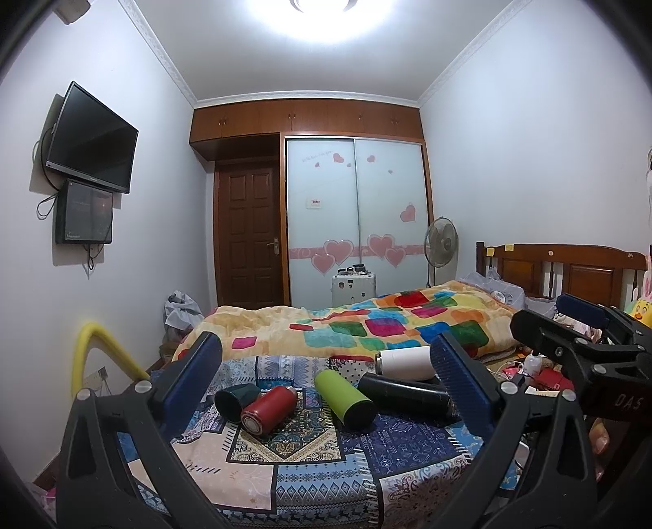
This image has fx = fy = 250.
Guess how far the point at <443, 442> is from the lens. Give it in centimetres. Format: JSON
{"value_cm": 29.5}
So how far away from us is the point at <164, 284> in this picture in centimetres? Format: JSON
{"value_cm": 173.9}
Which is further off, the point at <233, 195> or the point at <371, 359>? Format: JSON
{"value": "point at <233, 195>"}
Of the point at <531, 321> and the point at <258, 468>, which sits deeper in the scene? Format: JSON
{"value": "point at <258, 468>"}
